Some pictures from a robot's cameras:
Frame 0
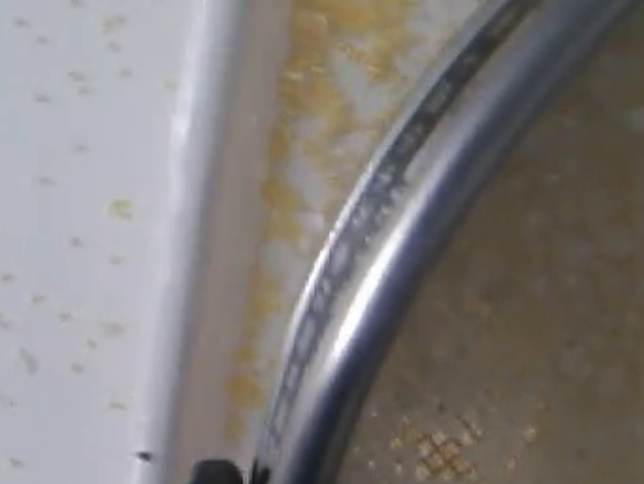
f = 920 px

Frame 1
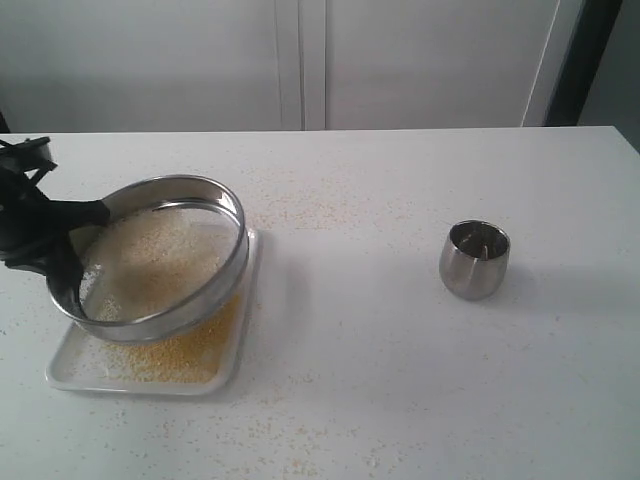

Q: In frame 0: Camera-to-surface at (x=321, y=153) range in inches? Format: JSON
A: {"result_in": 7}
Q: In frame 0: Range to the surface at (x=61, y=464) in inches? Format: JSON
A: {"result_in": 7}
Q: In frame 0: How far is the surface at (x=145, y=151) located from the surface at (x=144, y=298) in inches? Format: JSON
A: {"result_in": 1}
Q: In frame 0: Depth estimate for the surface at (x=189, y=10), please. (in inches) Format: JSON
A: {"result_in": 7}
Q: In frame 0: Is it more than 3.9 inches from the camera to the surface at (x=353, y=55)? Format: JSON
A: {"result": true}
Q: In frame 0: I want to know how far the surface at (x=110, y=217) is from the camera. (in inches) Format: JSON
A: {"result_in": 7}
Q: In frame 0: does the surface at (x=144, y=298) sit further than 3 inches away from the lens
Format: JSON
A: {"result": true}
